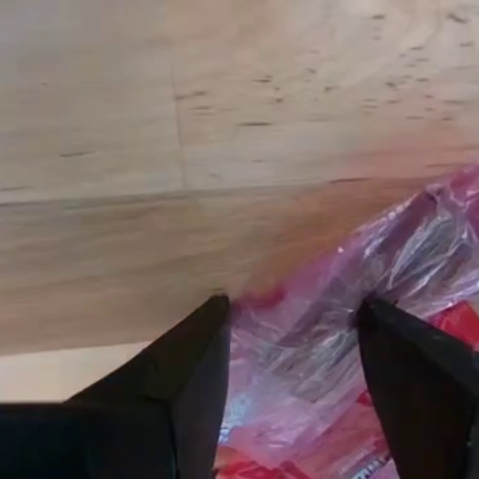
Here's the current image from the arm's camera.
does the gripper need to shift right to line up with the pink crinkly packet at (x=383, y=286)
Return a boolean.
true
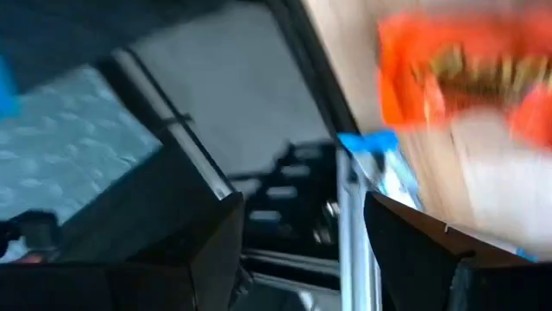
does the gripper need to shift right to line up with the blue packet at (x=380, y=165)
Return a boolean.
true
